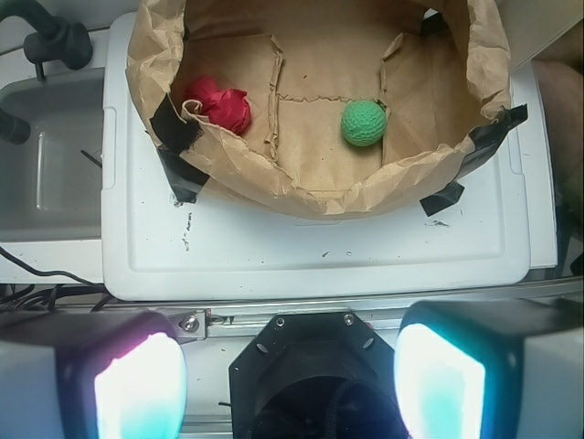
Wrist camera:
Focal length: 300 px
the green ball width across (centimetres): 3.8
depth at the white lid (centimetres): 28.3
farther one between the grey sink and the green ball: grey sink
